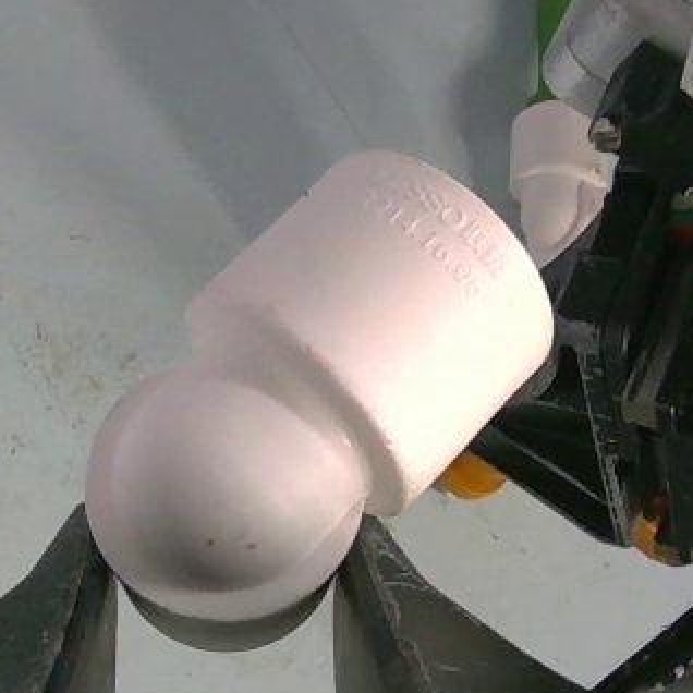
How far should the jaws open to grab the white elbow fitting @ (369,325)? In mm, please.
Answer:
About 34 mm, judging by the image.
